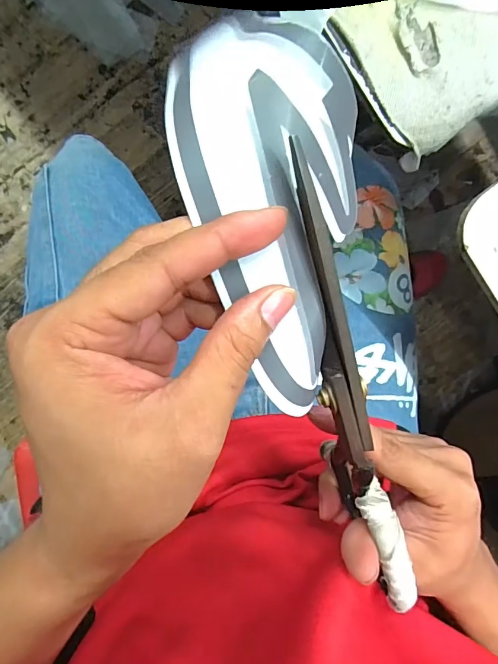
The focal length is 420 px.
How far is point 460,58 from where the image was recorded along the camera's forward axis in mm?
270

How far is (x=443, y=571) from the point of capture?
223mm

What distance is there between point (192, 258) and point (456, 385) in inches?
47.27

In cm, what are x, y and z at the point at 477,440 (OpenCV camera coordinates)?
(57.6, 27.4, 106.7)

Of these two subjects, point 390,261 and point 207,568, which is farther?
point 390,261

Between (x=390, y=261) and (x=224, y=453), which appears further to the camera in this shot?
(x=390, y=261)

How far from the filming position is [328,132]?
0.495ft

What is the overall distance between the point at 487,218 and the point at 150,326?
24.4 cm

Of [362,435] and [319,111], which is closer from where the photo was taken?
[319,111]

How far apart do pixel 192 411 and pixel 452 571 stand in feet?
0.61

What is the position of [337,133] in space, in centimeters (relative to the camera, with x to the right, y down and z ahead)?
(3.2, -7.3, 15.4)

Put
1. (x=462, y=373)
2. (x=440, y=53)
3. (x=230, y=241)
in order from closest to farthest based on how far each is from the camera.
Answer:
1. (x=230, y=241)
2. (x=440, y=53)
3. (x=462, y=373)

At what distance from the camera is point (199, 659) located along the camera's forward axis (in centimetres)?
23.3

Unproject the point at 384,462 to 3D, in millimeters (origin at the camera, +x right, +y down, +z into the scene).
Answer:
(71, 68, 221)

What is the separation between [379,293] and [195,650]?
1.117 feet

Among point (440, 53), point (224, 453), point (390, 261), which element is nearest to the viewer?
point (440, 53)

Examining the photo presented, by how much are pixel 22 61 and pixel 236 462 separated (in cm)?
104.5

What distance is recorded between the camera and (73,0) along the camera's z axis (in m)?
0.93

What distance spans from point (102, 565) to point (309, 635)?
0.430 feet

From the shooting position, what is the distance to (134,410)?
0.13 meters

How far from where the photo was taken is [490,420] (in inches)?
40.85

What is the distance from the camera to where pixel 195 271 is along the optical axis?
14.0cm

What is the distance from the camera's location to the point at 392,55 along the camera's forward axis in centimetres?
26.3
